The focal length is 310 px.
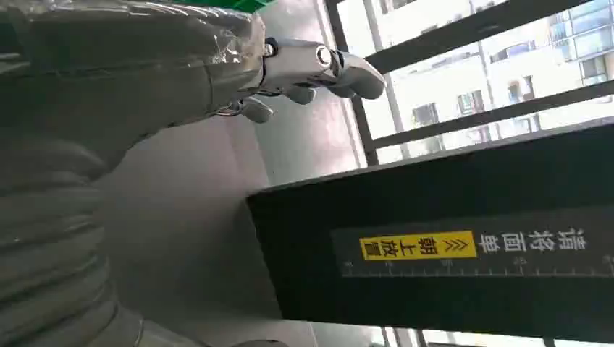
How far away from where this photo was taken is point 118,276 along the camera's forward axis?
0.679ft
